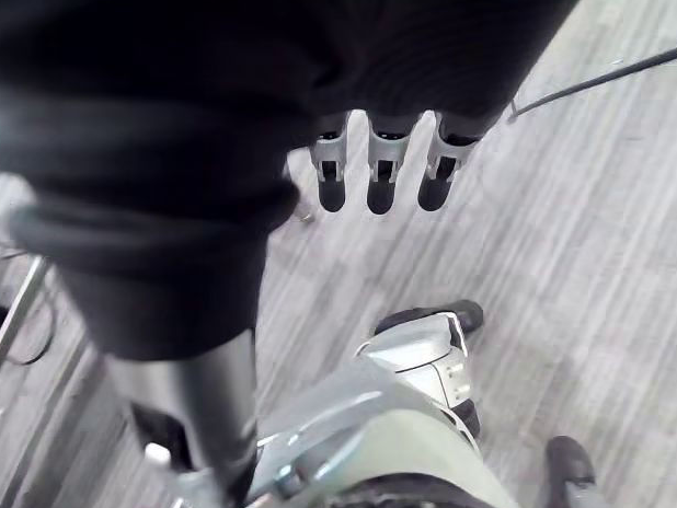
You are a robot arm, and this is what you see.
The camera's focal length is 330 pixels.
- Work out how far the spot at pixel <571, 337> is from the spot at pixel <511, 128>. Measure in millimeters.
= 383
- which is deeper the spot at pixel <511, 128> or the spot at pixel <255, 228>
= spot at pixel <511, 128>
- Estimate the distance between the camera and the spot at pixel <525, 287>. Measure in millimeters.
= 568
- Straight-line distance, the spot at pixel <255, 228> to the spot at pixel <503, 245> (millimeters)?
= 612
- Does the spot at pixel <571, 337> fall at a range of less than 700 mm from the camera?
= yes
